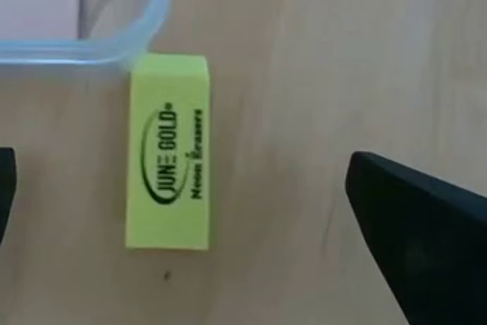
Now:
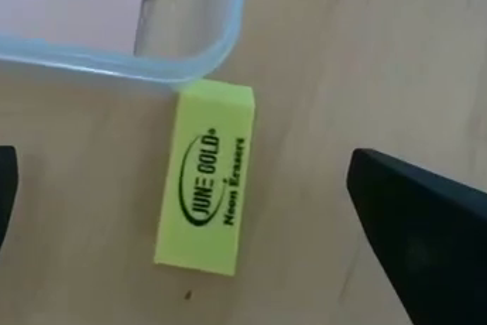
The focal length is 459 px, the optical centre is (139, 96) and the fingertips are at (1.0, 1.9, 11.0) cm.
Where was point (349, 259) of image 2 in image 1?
[324, 221]
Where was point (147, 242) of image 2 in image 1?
[118, 227]
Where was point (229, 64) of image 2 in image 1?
[168, 28]
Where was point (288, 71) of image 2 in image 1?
[239, 34]
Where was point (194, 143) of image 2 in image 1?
[151, 121]
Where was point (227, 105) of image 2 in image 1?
[180, 77]
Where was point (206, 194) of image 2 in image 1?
[170, 171]
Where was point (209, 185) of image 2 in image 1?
[172, 162]
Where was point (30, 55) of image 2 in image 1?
out of view
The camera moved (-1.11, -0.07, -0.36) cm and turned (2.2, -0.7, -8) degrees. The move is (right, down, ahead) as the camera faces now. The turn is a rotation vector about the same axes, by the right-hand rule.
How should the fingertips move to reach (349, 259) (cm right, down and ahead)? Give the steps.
Match in image 1: (324, 221)
Lens distortion: small
Corrected for the turn = (324, 221) rotated by (-2.2, 0.7, 8) degrees = (312, 266)
Parallax in x = 312 - 349 = -37 px
Pixels from centre = 312 - 139 = 173 px
Depth = (focal length * move right - pixels from centre * move ahead) / parallax = (459 * (-1.11) - 173 * (-0.36)) / (-37) = (-509.49 - (-62.28)) / (-37) = -447.21 / (-37) = 12.1 cm
Right of the camera = (x - centre x) * depth / focal length = (349 - 139) * 12.1 / 459 = 5.5 cm
Down from the camera = (y - centre y) * depth / focal length = (259 - 96) * 12.1 / 459 = 4.3 cm
Offset = (right, down, depth) - fingertips = (5.5, 4.3, 12.1) - (1.0, 1.9, 11.0) = (4.5, 2.4, 1.1) cm
Between the fingers? no
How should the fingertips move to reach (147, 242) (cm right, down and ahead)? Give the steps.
Match in image 1: (118, 227)
Lens distortion: small
Corrected for the turn = (118, 227) rotated by (-2.2, 0.7, 8) degrees = (104, 242)
Parallax in x = 104 - 147 = -43 px
Pixels from centre = 104 - 139 = -35 px
Depth = (focal length * move right - pixels from centre * move ahead) / parallax = (459 * (-1.11) - (-35) * (-0.36)) / (-43) = (-509.49 - 12.6) / (-43) = -522.09 / (-43) = 12.1 cm
Right of the camera = (x - centre x) * depth / focal length = (147 - 139) * 12.1 / 459 = 0.2 cm
Down from the camera = (y - centre y) * depth / focal length = (242 - 96) * 12.1 / 459 = 3.8 cm
Offset = (right, down, depth) - fingertips = (0.2, 3.8, 12.1) - (1.0, 1.9, 11.0) = (-0.8, 1.9, 1.1) cm
Between the fingers? no
